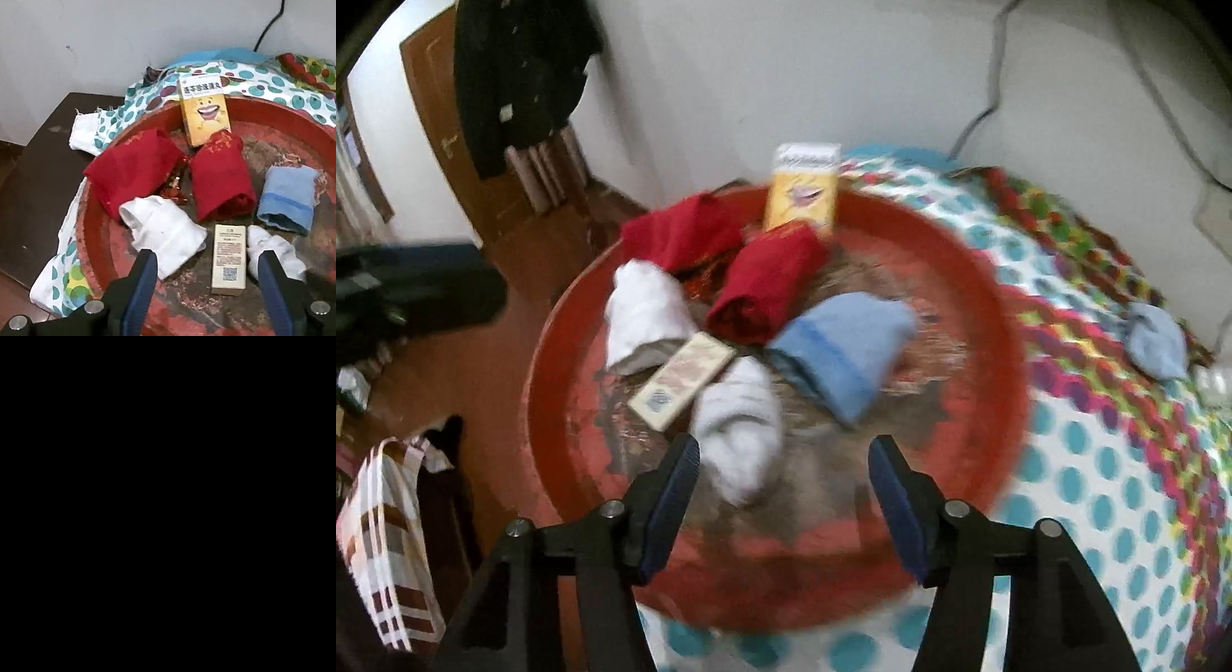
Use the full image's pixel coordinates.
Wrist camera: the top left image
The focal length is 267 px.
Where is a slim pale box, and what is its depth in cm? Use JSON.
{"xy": [230, 260], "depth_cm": 22.6}
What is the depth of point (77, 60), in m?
0.557
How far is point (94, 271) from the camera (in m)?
0.210
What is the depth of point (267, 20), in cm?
39.0
